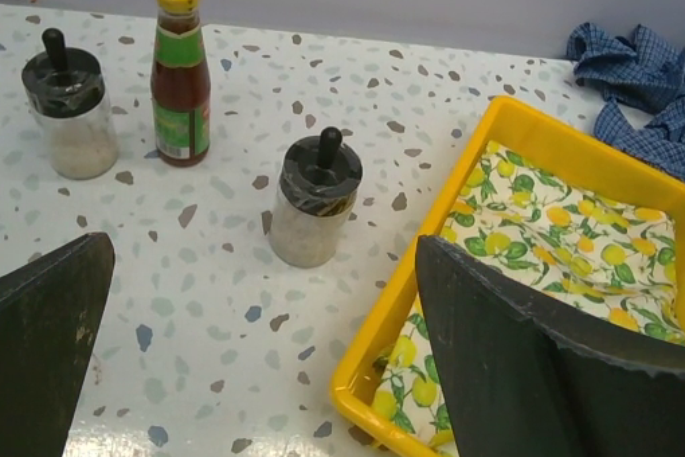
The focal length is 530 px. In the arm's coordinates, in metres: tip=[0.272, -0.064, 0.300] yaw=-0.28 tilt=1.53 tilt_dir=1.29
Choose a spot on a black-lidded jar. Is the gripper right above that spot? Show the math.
Black-lidded jar: pixel (320, 171)
Where the gripper would land: (232, 453)
Gap right in the picture ~ 0.051 m
Gap up in the picture ~ 0.170 m
Picture right, in the arm's axes = (cos(yaw), sin(yaw)) = (cos(-0.28), sin(-0.28)) = (0.961, -0.276)
Picture up, in the arm's axes = (-sin(yaw), cos(yaw)) = (0.276, 0.961)
Move = gap right * picture right + gap up * picture up = 0.051 * (0.961, -0.276) + 0.170 * (0.276, 0.961) = (0.096, 0.149) m
Goal = tip + move = (0.272, -0.064) + (0.096, 0.149) = (0.368, 0.085) m
Length of the move = sqrt(0.096**2 + 0.149**2) = 0.177 m
Lined up (within 0.02 m)? 0.177 >= 0.02, so no
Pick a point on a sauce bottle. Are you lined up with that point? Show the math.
Sauce bottle: pixel (180, 70)
Where the gripper would land: (232, 453)
Gap right in the picture ~ -0.062 m
Gap up in the picture ~ 0.253 m
Picture right, in the arm's axes = (cos(yaw), sin(yaw)) = (cos(-0.28), sin(-0.28)) = (0.961, -0.276)
Picture up, in the arm's axes = (-sin(yaw), cos(yaw)) = (0.276, 0.961)
Move = gap right * picture right + gap up * picture up = -0.062 * (0.961, -0.276) + 0.253 * (0.276, 0.961) = (0.010, 0.260) m
Goal = tip + move = (0.272, -0.064) + (0.010, 0.260) = (0.282, 0.196) m
Length of the move = sqrt(0.010**2 + 0.260**2) = 0.260 m
Lined up (within 0.02 m)? 0.260 >= 0.02, so no
